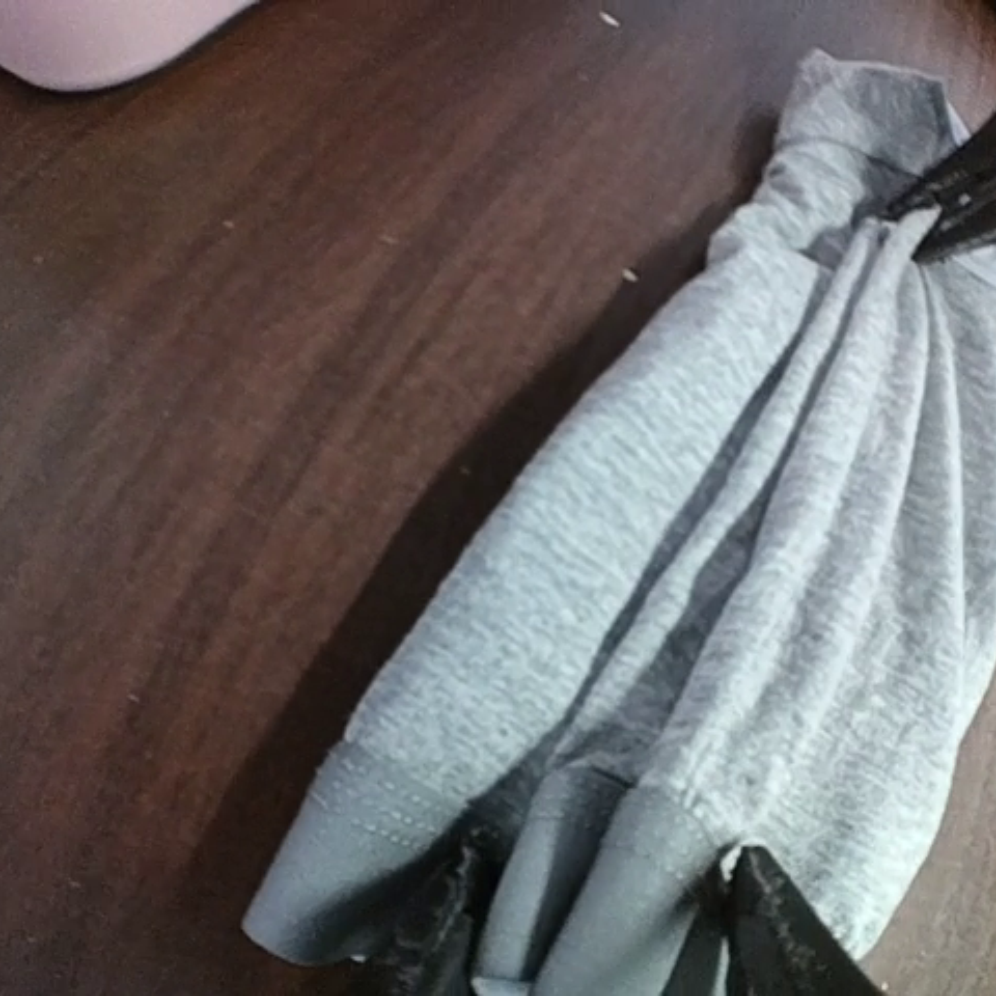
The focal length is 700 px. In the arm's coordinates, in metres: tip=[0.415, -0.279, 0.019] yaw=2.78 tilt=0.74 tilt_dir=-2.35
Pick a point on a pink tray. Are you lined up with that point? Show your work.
Pink tray: at (92, 50)
Where the gripper would land if it went straight down: (609, 880)
Gap right in the image ~ -0.101 m
Gap up in the image ~ 0.128 m
Image right, in the arm's axes = (cos(yaw), sin(yaw)) = (cos(2.78), sin(2.78)) = (-0.935, 0.354)
Image up, in the arm's axes = (-sin(yaw), cos(yaw)) = (-0.354, -0.935)
Move = gap right * image right + gap up * image up = -0.101 * (-0.935, 0.354) + 0.128 * (-0.354, -0.935) = (0.049, -0.155) m
Goal = tip + move = (0.415, -0.279) + (0.049, -0.155) = (0.464, -0.434) m
Distance to move = sqrt(0.049**2 + (-0.155)**2) = 0.163 m
Lined up (within 0.02 m)? 0.163 >= 0.02, so no
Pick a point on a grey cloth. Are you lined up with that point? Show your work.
Grey cloth: at (714, 638)
Where the gripper would land if it went straight down: (609, 880)
Gap right in the image ~ 0.016 m
Gap up in the image ~ 0.036 m
Image right, in the arm's axes = (cos(yaw), sin(yaw)) = (cos(2.78), sin(2.78)) = (-0.935, 0.354)
Image up, in the arm's axes = (-sin(yaw), cos(yaw)) = (-0.354, -0.935)
Move = gap right * image right + gap up * image up = 0.016 * (-0.935, 0.354) + 0.036 * (-0.354, -0.935) = (-0.028, -0.028) m
Goal = tip + move = (0.415, -0.279) + (-0.028, -0.028) = (0.387, -0.307) m
Distance to move = sqrt((-0.028)**2 + (-0.028)**2) = 0.040 m
Lined up (within 0.02 m)? 0.040 >= 0.02, so no
